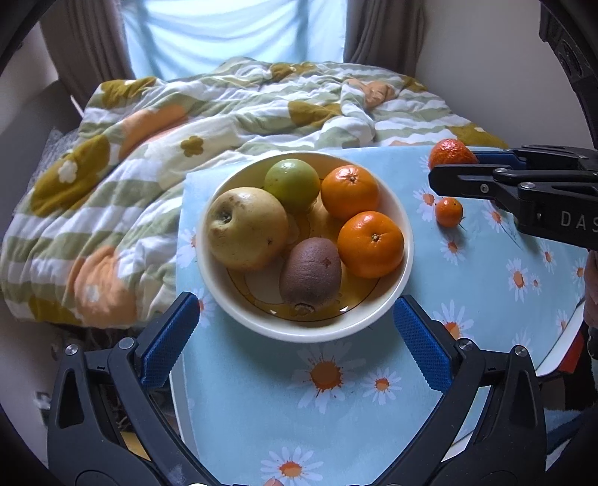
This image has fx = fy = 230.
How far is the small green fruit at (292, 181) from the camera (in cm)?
22.1
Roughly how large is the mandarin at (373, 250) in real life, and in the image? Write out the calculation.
Actual size ≈ 5.6 cm
Edge pixels: (353, 216), (388, 273)
Apparent size = √((388 − 353)² + (273 − 216)²) = 67 px
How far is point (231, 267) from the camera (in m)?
0.182
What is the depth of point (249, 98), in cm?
68.8
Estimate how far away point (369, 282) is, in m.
0.200
